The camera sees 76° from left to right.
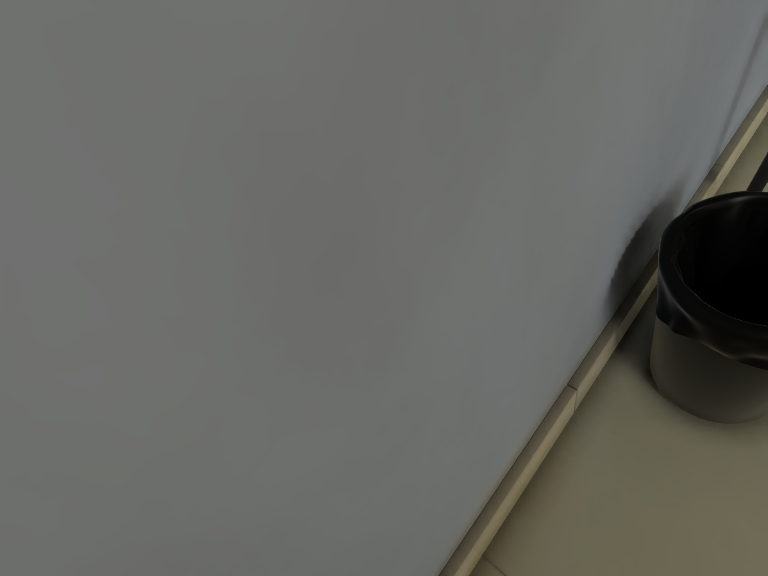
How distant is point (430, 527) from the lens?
18.93 inches

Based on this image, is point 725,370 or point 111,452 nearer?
point 111,452

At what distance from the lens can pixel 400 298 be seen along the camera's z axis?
270 millimetres

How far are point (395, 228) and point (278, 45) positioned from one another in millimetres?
105

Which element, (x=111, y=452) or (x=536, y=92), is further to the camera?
(x=536, y=92)

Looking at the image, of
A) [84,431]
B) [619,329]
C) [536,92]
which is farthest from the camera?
[619,329]

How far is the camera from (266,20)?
0.149 metres

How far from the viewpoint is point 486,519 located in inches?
23.84

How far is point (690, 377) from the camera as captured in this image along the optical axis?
62.8 centimetres

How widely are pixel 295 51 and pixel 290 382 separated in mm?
138

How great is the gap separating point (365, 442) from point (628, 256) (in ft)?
1.665

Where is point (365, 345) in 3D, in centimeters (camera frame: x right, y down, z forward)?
(-1.0, 3.0, 26.2)

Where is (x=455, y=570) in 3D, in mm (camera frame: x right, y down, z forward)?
(84, 330, 579)

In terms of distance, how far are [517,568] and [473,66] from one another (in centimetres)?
61.9

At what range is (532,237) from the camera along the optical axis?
37.8cm

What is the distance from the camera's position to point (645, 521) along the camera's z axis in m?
0.628

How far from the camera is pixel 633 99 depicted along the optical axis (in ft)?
1.392

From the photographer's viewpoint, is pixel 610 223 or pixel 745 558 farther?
pixel 745 558

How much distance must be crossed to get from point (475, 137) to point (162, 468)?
212 mm

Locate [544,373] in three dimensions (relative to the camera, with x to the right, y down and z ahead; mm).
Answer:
(186, 99, 574)

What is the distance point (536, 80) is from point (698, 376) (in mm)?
500

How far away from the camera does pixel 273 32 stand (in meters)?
0.152

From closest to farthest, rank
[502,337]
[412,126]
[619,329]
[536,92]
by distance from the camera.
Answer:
[412,126], [536,92], [502,337], [619,329]
